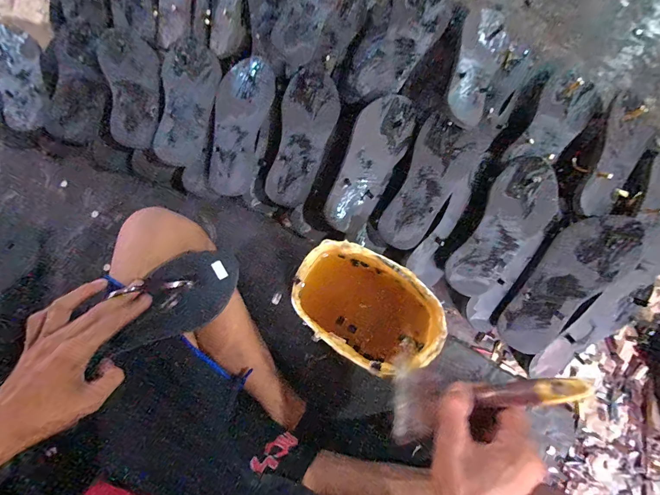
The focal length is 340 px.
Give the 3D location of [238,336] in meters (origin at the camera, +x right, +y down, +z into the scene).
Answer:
(-0.127, 0.124, 0.472)

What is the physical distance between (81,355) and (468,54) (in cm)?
66.7

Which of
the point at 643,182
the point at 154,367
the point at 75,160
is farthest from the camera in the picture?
the point at 75,160

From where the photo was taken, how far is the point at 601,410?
50.9 centimetres

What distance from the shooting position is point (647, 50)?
2.209 ft

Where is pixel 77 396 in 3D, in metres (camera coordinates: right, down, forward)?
(-0.255, 0.151, 0.343)

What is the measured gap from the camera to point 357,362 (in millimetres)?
405

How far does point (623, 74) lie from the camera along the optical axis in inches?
26.14

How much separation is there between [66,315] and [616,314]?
2.444 ft

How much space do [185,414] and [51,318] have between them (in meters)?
0.184

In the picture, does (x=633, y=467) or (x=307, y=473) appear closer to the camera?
(x=307, y=473)

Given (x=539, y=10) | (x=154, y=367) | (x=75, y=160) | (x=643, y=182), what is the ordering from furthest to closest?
(x=539, y=10)
(x=75, y=160)
(x=643, y=182)
(x=154, y=367)

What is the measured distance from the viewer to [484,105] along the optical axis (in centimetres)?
54.0

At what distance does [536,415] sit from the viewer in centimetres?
49.8

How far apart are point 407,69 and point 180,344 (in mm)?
541

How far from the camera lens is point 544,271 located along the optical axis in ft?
1.671

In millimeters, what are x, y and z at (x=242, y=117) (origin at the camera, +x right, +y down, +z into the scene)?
(-149, -221, 575)

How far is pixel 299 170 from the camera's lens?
1.809ft

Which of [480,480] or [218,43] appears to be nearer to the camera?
[480,480]

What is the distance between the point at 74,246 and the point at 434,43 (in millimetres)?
717

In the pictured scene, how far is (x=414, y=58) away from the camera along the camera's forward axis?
559 mm

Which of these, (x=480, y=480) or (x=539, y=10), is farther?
(x=539, y=10)

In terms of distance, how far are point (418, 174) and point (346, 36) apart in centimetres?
29.5
